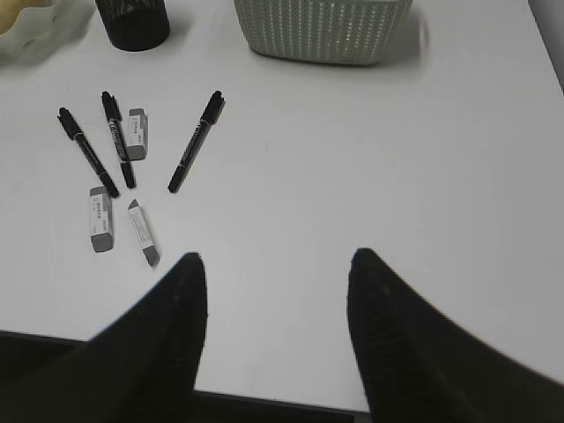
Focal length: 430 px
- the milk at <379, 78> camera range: no milk in view
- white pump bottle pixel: no white pump bottle in this image
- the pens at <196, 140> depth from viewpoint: 42.5 cm
